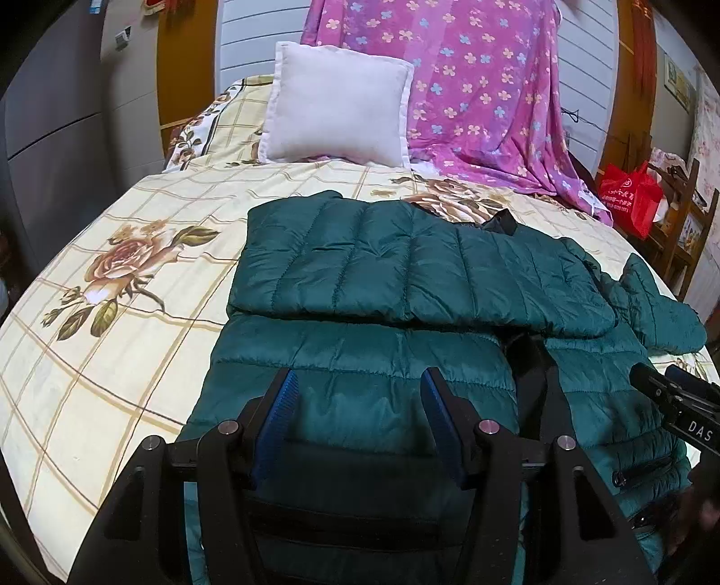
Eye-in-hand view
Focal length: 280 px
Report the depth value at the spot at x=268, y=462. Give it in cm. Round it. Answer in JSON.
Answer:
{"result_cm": 8}
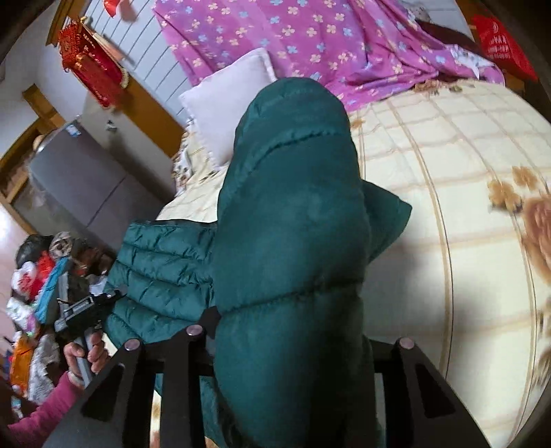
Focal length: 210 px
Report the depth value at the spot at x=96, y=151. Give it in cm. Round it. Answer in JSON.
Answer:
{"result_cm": 105}
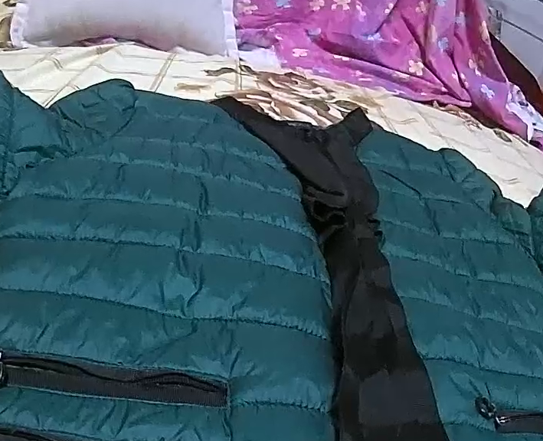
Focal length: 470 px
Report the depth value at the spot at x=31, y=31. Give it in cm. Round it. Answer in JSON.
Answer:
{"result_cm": 72}
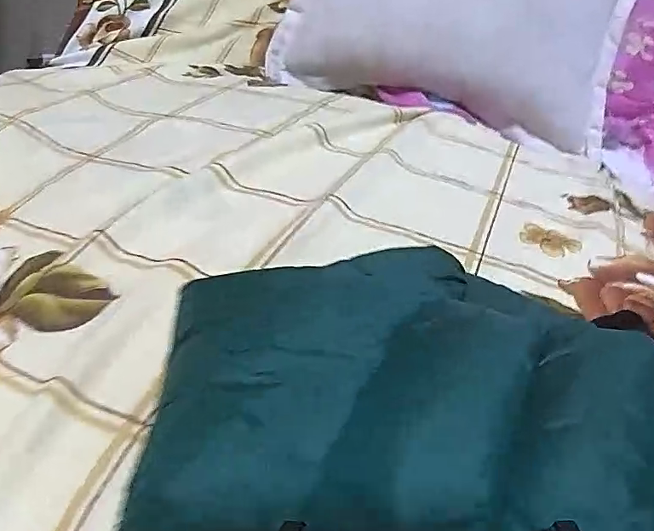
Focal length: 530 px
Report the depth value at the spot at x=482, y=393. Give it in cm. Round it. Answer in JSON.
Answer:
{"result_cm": 15}
